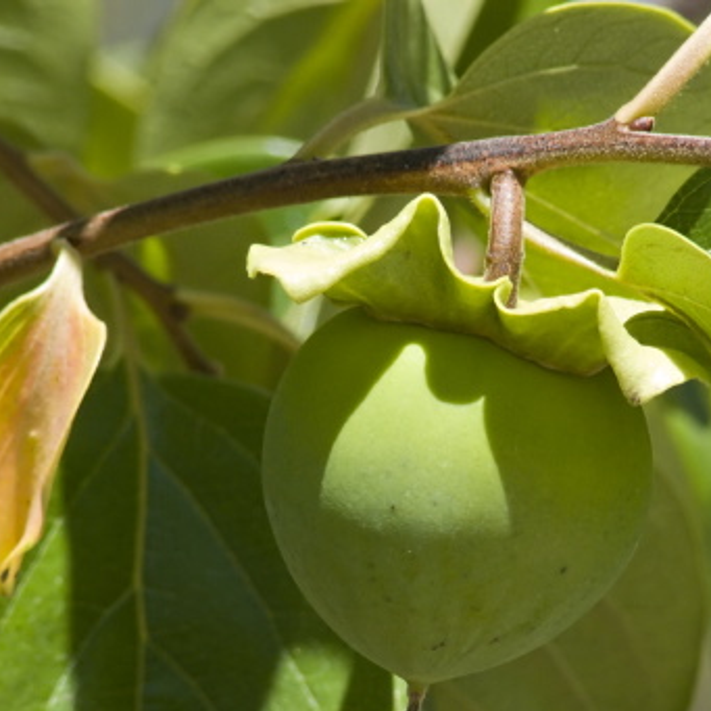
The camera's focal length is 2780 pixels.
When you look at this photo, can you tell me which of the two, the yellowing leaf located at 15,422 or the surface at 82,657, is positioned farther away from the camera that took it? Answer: the surface at 82,657
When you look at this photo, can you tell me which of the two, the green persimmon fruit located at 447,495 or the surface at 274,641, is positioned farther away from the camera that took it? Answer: the surface at 274,641
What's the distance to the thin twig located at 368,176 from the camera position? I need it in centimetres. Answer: 34 centimeters
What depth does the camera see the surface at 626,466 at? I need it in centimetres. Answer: 34 centimeters
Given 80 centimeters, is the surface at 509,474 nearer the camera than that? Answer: yes
